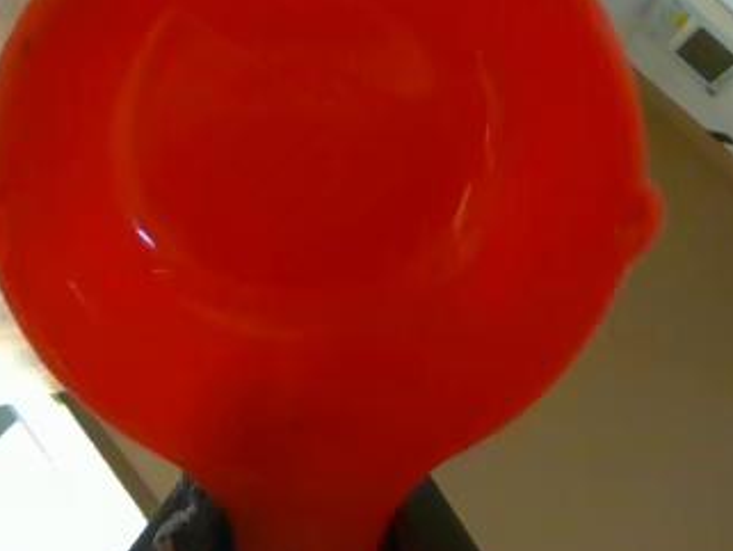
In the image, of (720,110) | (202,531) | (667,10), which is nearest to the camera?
(202,531)

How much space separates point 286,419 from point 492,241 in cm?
3.1

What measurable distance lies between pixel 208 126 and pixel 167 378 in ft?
0.095

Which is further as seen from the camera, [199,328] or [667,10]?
[667,10]

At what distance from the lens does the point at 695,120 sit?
34.83 inches

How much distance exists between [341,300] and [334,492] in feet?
0.070

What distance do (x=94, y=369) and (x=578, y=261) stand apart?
0.056 meters

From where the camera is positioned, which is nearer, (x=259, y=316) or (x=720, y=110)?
(x=259, y=316)

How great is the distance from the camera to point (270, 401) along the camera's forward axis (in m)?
0.085

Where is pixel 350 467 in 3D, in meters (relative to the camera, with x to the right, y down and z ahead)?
(-0.002, 0.021, 0.085)

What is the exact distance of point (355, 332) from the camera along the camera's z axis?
0.086m

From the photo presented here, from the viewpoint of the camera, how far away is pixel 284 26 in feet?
0.270

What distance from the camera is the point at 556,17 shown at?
82 millimetres

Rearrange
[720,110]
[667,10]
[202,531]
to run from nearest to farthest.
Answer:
[202,531] < [667,10] < [720,110]

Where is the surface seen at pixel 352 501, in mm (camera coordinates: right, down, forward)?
(-2, 25, 84)

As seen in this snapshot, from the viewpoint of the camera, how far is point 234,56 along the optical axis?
8.2 cm

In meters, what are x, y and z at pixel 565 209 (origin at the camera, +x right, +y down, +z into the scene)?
(0.023, -0.008, 0.086)

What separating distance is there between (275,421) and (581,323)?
0.120ft

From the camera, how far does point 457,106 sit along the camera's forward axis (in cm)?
8.5

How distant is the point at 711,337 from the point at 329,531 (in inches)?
34.36

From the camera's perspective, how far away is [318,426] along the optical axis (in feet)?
0.277

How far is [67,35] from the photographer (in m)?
0.077
